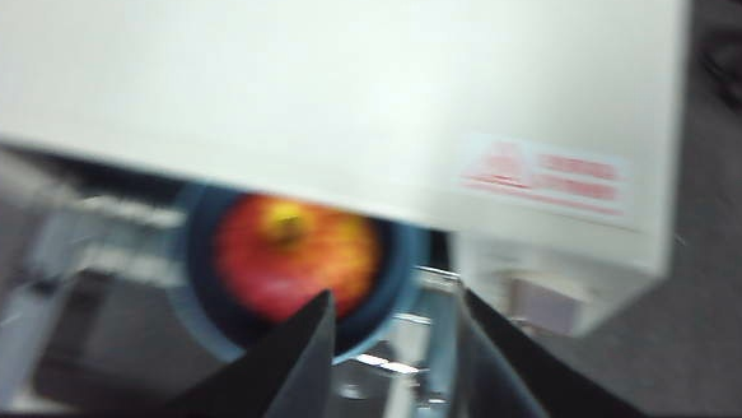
Query: Are you pointing at the blue bowl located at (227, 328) closely enough that the miss is under 50 millimetres? Write 1 for yes and 0 for no.
Result: 0
Query: What's the forward offset of the blue bowl from the fingertips along the tool axis? Measure in mm.
Result: 102 millimetres
